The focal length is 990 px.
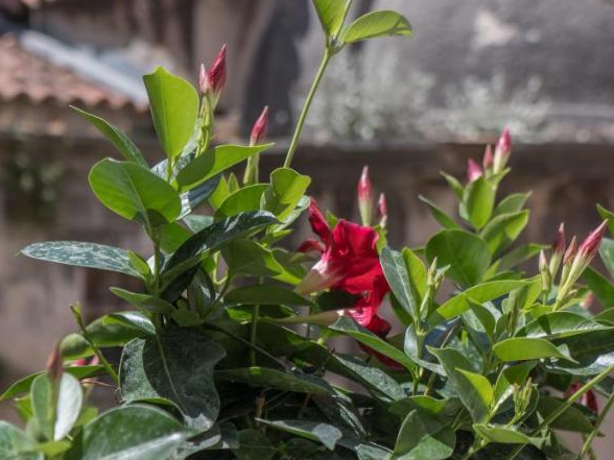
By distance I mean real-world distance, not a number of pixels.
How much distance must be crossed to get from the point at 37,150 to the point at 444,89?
6.29ft

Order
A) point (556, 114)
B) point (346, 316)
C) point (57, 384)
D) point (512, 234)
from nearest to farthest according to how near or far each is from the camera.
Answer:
point (57, 384) < point (346, 316) < point (512, 234) < point (556, 114)

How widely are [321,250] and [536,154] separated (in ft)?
10.5

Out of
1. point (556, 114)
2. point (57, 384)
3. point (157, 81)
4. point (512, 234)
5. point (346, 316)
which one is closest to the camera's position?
point (57, 384)

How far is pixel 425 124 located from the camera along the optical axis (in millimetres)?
4426

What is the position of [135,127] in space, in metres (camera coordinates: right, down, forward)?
(-0.90, -0.53, 5.17)

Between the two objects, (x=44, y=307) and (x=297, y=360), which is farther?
(x=44, y=307)

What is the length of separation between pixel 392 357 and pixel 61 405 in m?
0.37

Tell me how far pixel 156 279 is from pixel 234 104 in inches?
175

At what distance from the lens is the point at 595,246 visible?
1039 mm

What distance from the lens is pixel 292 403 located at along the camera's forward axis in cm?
98

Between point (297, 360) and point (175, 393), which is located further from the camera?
point (297, 360)

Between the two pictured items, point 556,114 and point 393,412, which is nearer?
point 393,412

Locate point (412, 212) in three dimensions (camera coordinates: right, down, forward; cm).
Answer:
(44, -7, 419)

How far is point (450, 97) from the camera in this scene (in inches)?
179

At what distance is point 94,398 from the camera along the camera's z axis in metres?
3.18

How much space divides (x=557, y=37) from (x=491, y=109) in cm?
68

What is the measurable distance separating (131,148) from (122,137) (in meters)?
0.03

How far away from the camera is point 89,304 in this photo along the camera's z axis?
4902 millimetres

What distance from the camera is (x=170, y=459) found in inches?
34.0

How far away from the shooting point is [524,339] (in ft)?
2.85

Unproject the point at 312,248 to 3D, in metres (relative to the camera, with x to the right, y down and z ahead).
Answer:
(0.01, 0.02, 1.09)

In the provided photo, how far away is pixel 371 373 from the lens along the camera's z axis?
3.23 ft
